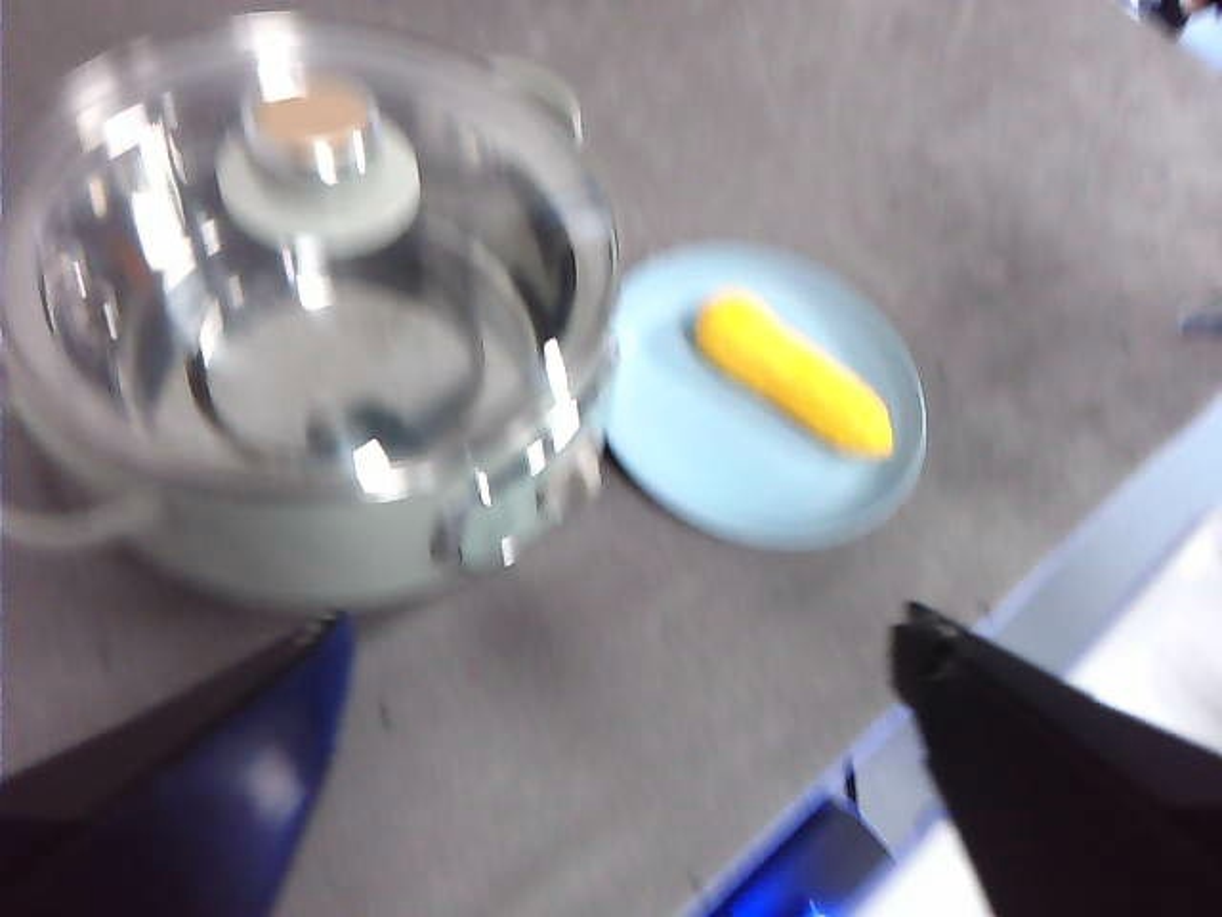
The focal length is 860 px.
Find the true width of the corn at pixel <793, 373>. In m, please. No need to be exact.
0.04 m
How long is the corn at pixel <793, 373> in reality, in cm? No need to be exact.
13 cm
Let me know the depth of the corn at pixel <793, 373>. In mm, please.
481 mm
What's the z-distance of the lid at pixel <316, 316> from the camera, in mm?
447 mm
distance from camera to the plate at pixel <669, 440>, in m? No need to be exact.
0.48 m
